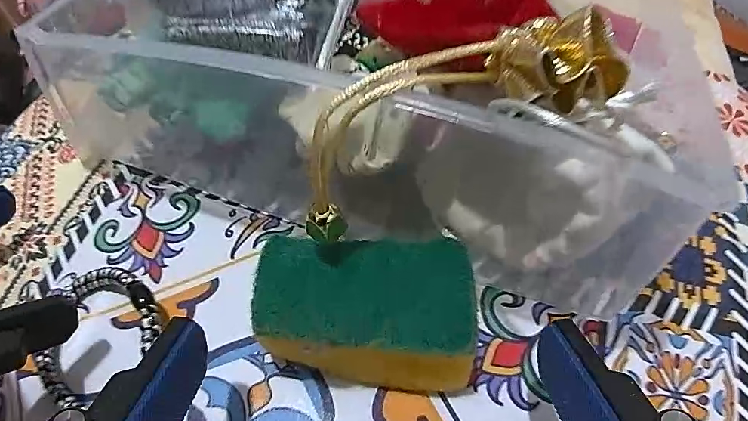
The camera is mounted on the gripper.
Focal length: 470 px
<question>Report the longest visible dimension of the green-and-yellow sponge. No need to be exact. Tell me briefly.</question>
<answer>About 6 centimetres, I think.</answer>
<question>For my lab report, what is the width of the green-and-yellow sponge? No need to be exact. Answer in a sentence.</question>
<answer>I'd estimate 4 centimetres.</answer>
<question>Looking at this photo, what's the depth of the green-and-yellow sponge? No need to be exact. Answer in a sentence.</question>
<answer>Its depth is about 12 centimetres.</answer>
